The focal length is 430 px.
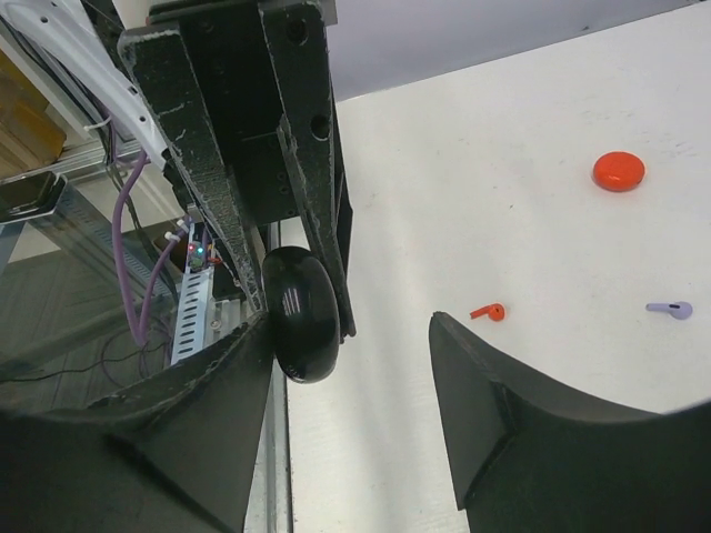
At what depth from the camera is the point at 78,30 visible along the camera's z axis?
384 millimetres

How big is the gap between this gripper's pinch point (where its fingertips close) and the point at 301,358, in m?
0.02

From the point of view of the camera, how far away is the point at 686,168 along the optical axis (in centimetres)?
46.5

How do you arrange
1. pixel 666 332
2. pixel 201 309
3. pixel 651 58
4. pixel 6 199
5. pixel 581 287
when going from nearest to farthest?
pixel 666 332 < pixel 581 287 < pixel 201 309 < pixel 651 58 < pixel 6 199

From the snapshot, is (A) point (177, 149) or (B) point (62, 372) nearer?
(A) point (177, 149)

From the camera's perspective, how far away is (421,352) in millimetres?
411

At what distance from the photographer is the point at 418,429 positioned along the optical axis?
1.219 ft

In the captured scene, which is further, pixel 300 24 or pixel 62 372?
pixel 62 372

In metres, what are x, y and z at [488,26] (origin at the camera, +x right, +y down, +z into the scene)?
(0.214, -0.397, 0.698)

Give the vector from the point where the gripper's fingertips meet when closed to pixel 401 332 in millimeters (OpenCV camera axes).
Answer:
(45, 44, 278)

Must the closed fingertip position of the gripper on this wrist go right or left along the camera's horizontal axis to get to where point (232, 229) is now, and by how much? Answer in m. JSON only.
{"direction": "left", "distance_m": 0.045}

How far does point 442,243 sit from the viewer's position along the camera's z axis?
18.83 inches

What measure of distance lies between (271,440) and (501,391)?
1.174 ft

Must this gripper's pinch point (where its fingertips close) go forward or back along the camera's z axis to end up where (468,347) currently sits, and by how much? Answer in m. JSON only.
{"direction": "back", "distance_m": 0.042}

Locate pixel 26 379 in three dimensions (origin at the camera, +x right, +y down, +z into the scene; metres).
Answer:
(-0.553, 0.183, 0.714)

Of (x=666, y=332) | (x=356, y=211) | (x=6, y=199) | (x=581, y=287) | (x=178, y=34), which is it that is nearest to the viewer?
(x=178, y=34)

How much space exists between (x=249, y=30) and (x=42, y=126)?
81.7 centimetres

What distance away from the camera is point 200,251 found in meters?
0.56

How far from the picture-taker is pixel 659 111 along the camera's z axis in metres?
0.52

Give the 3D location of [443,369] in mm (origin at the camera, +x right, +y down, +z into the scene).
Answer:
(25, 29, 126)

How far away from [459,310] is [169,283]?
36.8 cm

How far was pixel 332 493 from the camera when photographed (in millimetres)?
358

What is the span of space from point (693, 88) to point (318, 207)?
0.60m

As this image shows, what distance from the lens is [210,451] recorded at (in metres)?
0.08

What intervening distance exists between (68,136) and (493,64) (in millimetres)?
765

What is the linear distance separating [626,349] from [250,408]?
1.212 feet

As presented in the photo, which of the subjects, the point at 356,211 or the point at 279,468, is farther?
the point at 356,211
